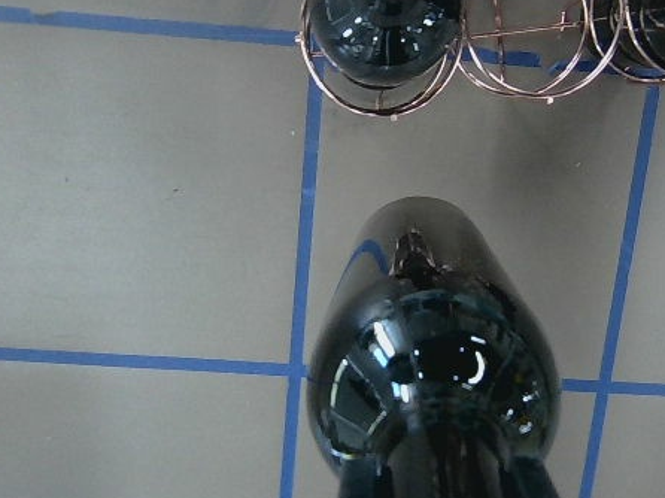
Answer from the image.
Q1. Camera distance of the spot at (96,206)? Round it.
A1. 50 cm.

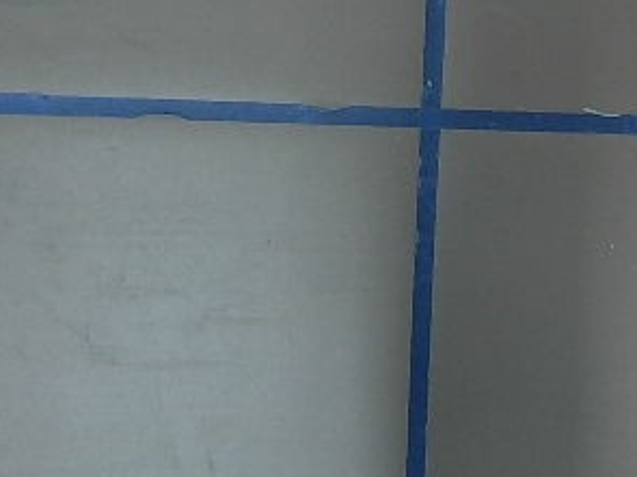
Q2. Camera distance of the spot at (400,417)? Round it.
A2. 51 cm.

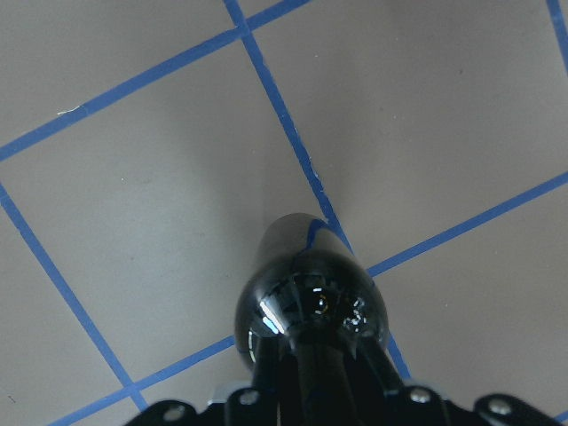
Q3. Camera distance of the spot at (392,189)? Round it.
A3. 37 cm.

